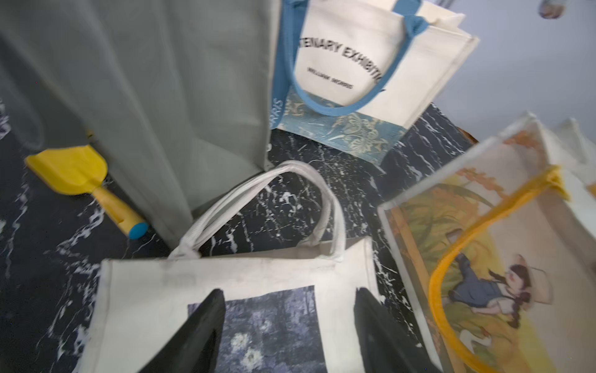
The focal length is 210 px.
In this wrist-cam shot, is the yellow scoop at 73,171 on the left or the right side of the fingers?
left

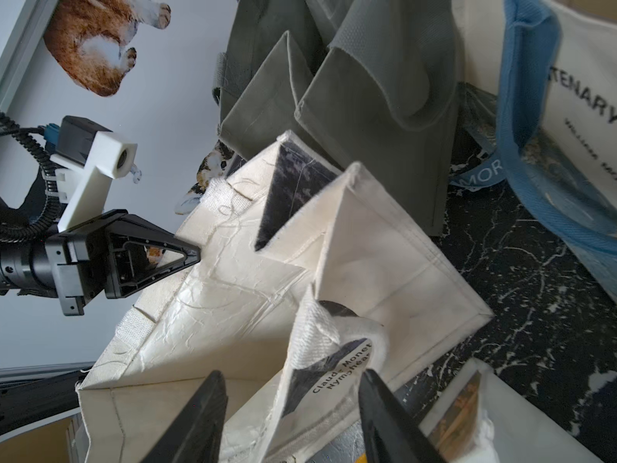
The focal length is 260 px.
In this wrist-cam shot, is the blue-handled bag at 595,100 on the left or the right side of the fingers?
right

